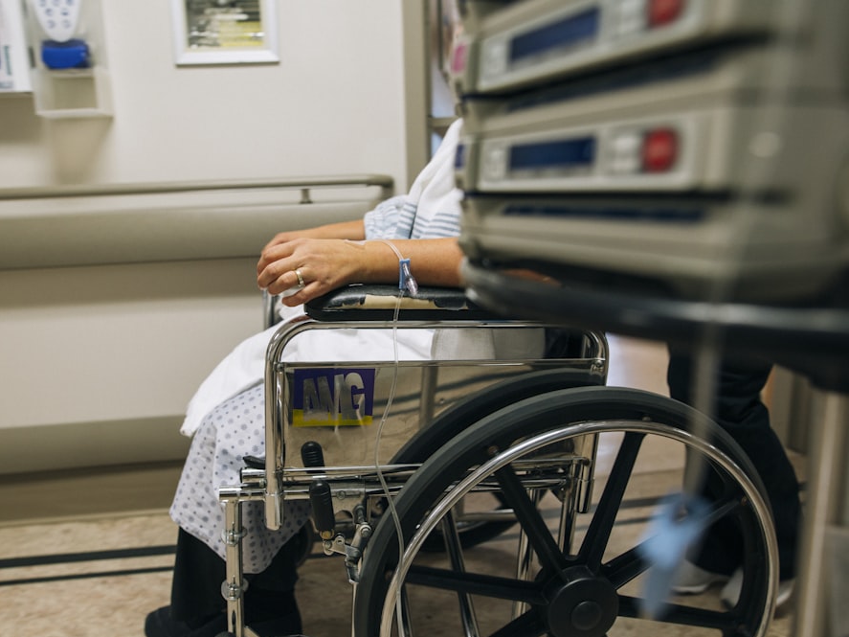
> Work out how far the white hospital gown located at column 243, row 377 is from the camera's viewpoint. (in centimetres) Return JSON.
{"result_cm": 147}
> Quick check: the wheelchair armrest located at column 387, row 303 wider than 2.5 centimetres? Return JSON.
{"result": true}
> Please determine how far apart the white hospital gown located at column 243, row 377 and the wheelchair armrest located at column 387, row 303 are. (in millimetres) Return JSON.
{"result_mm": 412}
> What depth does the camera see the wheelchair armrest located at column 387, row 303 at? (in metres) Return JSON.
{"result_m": 1.16}
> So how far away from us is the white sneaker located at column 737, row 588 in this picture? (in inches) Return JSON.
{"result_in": 68}
